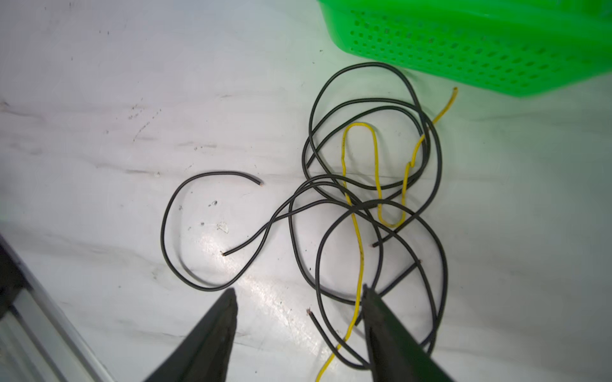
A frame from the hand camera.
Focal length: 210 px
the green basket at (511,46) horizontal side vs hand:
right
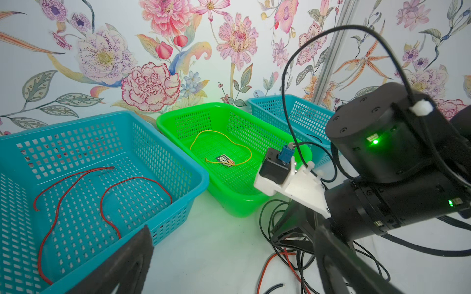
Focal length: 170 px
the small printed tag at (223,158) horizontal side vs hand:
left
